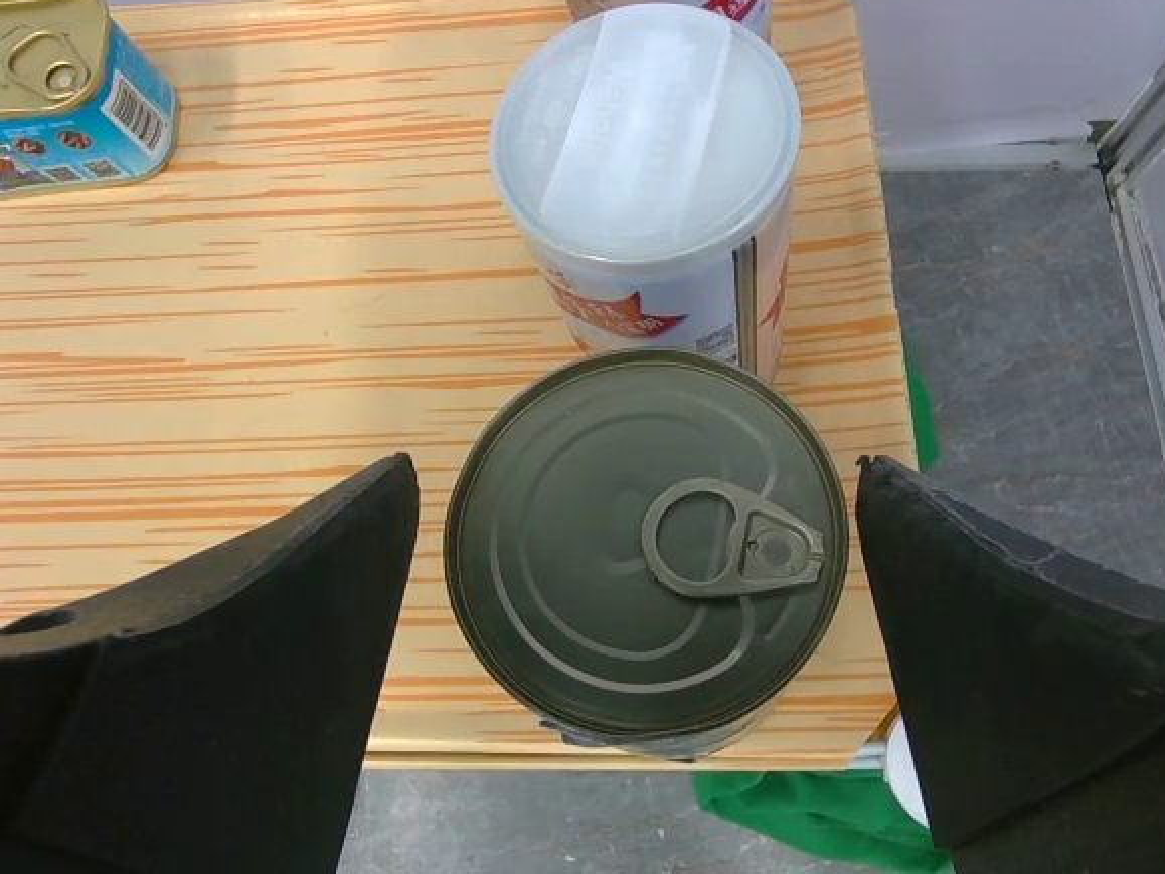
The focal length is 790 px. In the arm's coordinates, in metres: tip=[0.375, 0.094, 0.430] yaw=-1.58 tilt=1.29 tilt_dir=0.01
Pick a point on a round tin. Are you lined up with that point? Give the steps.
Round tin: at (646, 542)
Where the gripper would land if it went straight down: (634, 482)
Error right in the image: about 0.002 m
Error up in the image: about -0.012 m
Image right, in the arm's axes = (cos(yaw), sin(yaw)) = (cos(-1.58), sin(-1.58)) = (-0.009, -1.000)
Image up, in the arm's axes = (-sin(yaw), cos(yaw)) = (1.000, -0.009)
Move = error right * image right + error up * image up = 0.002 * (-0.009, -1.000) + (-0.012) * (1.000, -0.009) = (-0.012, -0.002) m
Goal = tip + move = (0.375, 0.094) + (-0.012, -0.002) = (0.363, 0.092) m
Distance to move = sqrt((-0.012)^2 + (-0.002)^2) = 0.012 m
Lined up (within 0.02 m)? 0.012 < 0.02, so yes
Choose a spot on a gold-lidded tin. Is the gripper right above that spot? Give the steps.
Gold-lidded tin: at (87, 107)
Where the gripper would land if it went straight down: (634, 482)
Error right in the image: about -0.200 m
Error up in the image: about 0.159 m
Image right, in the arm's axes = (cos(yaw), sin(yaw)) = (cos(-1.58), sin(-1.58)) = (-0.009, -1.000)
Image up, in the arm's axes = (-sin(yaw), cos(yaw)) = (1.000, -0.009)
Move = error right * image right + error up * image up = -0.200 * (-0.009, -1.000) + 0.159 * (1.000, -0.009) = (0.161, 0.199) m
Goal = tip + move = (0.375, 0.094) + (0.161, 0.199) = (0.536, 0.293) m
Distance to move = sqrt(0.161^2 + 0.199^2) = 0.256 m
Lined up (within 0.02 m)? 0.256 >= 0.02, so no
